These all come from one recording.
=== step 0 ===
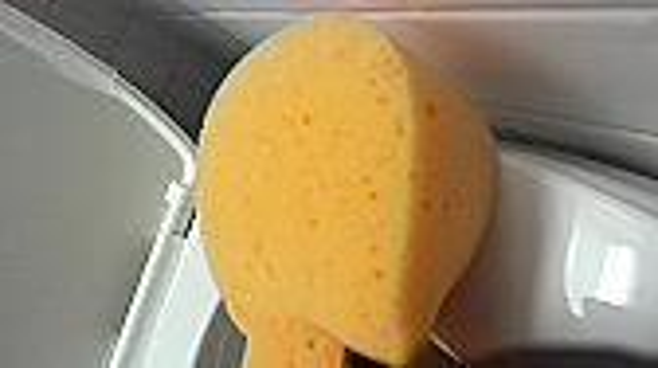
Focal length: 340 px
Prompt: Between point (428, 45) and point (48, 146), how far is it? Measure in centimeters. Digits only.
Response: 28.2

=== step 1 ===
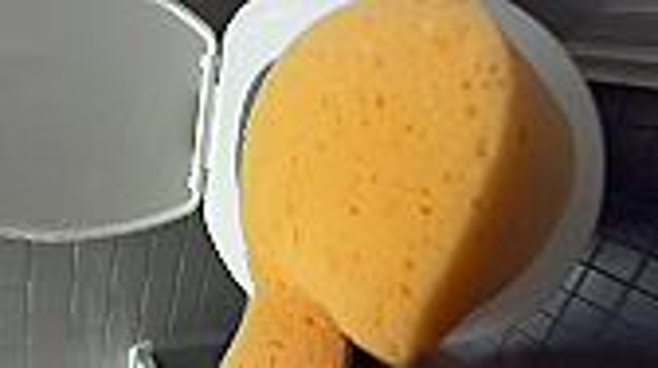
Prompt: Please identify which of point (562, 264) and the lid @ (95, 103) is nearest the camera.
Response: point (562, 264)

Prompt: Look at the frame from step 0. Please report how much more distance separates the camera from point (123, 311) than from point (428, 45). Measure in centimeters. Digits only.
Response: 15.5

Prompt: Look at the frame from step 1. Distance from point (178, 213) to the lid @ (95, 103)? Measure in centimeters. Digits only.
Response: 19.1

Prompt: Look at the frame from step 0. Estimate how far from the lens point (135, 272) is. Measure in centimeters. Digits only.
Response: 29.9

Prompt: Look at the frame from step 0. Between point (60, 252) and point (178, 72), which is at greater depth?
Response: point (178, 72)

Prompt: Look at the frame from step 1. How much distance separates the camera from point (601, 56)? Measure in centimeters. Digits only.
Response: 43.7

